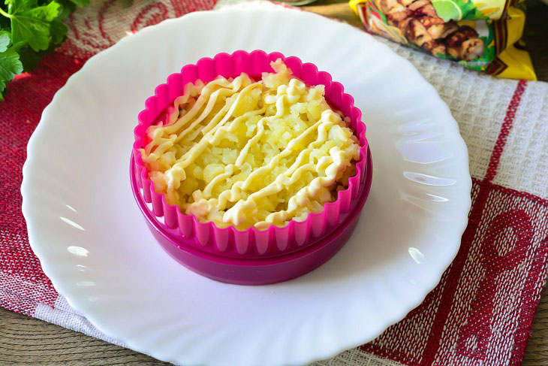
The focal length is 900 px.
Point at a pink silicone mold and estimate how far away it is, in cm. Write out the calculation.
Position in the image: (254, 264)
Endpoints: (164, 249), (344, 244)
Apparent size = √((344 - 164)² + (249 - 244)²) = 180 px
Actual size ≈ 7.9 cm
Distance = focal length · actual size / apparent size = 900 · 7.9 / 180 = 39.5 cm
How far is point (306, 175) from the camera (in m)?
0.396
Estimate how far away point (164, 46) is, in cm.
47.5
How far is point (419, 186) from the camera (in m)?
0.429
